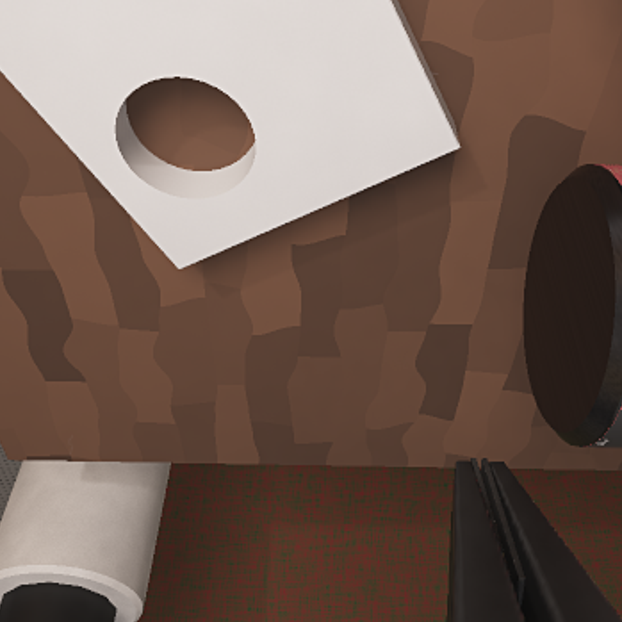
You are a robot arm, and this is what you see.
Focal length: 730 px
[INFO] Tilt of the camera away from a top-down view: 44°
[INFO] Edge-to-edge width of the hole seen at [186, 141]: 0.040 m
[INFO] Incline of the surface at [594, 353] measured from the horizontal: 90°
